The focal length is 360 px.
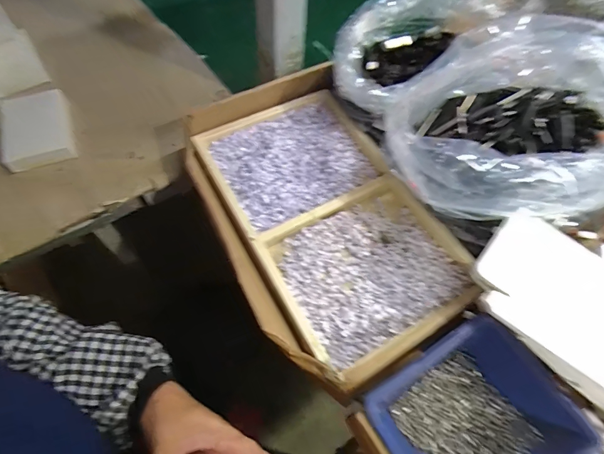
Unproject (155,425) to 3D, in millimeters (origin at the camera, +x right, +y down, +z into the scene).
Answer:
(-112, 152, 277)

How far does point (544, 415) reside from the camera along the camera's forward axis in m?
0.296

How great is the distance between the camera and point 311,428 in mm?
1010

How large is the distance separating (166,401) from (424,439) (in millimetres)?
219

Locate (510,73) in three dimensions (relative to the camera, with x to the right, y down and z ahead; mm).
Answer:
(213, -157, 370)

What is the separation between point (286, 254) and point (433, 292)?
158 millimetres

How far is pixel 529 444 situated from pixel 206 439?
0.866 feet

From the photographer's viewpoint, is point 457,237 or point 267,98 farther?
point 267,98

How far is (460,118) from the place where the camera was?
0.414 metres

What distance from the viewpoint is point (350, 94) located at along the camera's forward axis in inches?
15.94

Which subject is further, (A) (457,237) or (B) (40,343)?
(A) (457,237)

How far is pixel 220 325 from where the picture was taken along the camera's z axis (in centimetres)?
84.9

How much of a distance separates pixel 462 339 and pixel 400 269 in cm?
9.8

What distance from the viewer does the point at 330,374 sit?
309mm

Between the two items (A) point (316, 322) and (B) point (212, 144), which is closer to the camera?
(A) point (316, 322)

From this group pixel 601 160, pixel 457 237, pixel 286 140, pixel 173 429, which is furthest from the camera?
pixel 286 140

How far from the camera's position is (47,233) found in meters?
0.403

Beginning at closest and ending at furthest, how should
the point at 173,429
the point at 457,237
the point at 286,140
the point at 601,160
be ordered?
the point at 173,429
the point at 601,160
the point at 457,237
the point at 286,140

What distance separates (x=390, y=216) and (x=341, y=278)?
0.099 m

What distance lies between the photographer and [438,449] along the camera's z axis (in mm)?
306

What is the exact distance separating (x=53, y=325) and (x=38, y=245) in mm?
121

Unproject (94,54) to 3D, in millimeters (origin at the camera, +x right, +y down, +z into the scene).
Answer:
(-371, -308, 647)

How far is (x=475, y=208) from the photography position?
33.0cm
